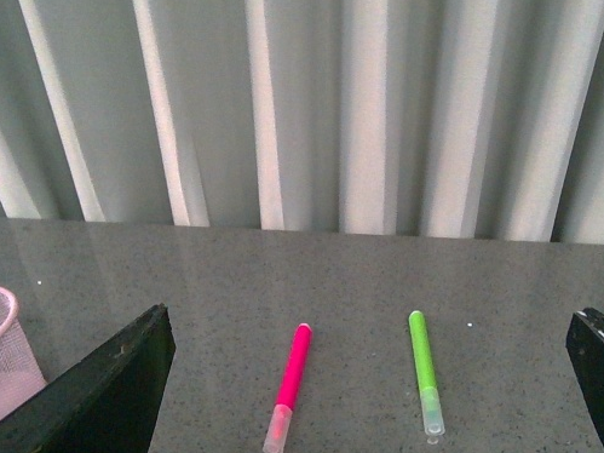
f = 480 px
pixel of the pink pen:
x=288, y=382
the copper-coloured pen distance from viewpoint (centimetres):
can't see any copper-coloured pen
